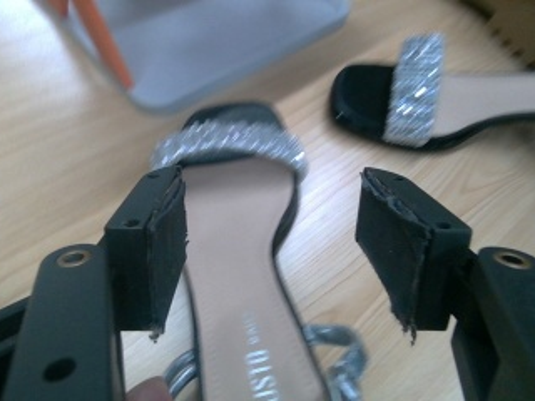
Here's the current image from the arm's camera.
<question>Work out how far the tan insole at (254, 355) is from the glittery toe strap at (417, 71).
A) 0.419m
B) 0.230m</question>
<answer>B</answer>
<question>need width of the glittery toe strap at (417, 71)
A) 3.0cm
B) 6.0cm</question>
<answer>A</answer>
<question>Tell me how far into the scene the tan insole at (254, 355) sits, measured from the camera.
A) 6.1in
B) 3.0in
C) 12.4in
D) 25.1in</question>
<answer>A</answer>
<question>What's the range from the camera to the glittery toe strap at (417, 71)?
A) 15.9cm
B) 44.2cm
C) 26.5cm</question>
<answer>C</answer>
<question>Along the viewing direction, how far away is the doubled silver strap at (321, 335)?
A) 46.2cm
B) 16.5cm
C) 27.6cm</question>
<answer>B</answer>
